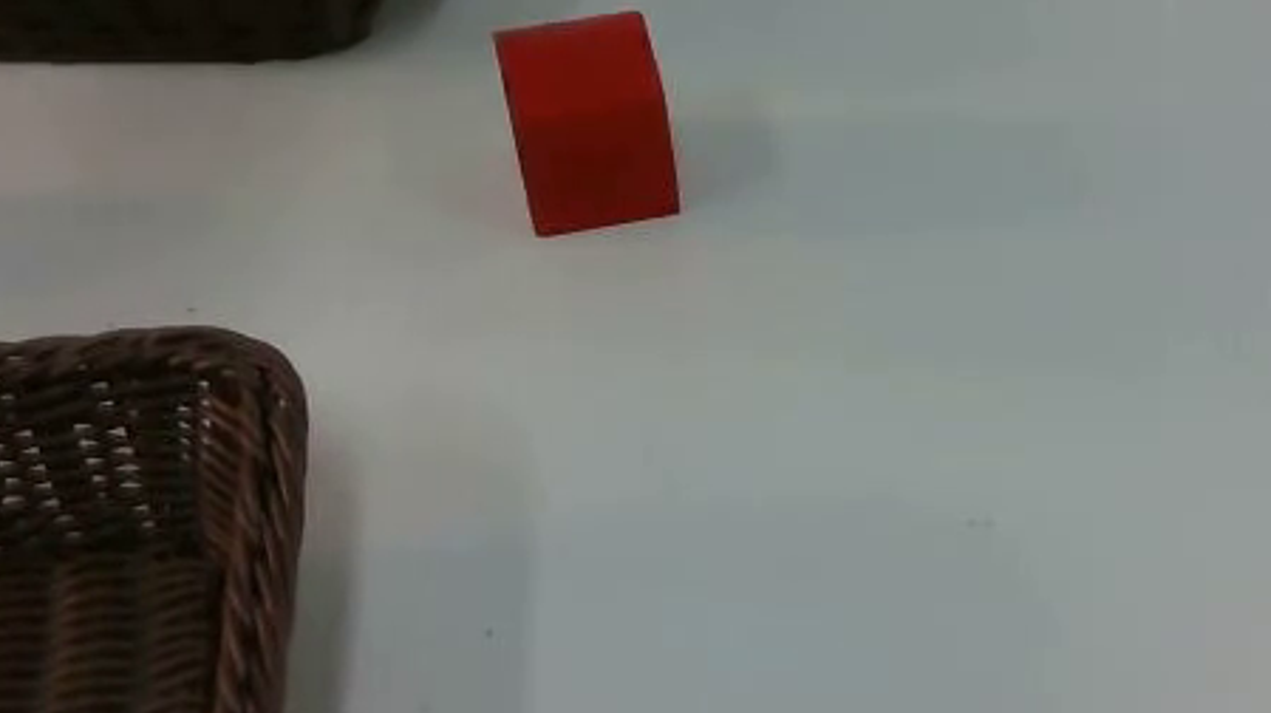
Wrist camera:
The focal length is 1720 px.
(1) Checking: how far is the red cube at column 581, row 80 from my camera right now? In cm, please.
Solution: 53.5 cm
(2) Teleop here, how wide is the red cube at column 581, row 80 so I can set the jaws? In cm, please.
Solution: 4.7 cm
